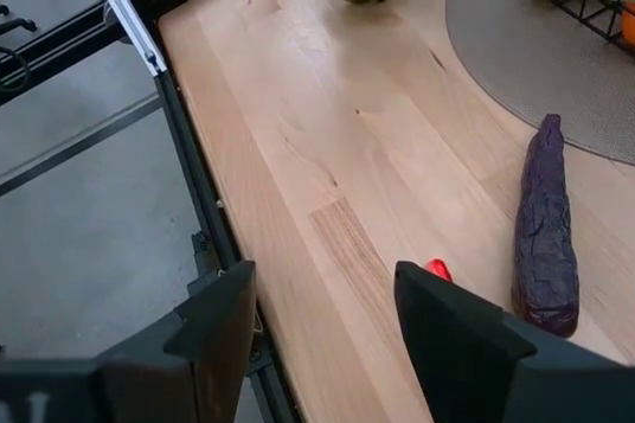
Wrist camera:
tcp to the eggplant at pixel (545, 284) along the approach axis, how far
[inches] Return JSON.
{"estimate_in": 3.9}
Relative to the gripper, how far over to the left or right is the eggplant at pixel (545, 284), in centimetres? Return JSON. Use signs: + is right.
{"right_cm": 13.6}
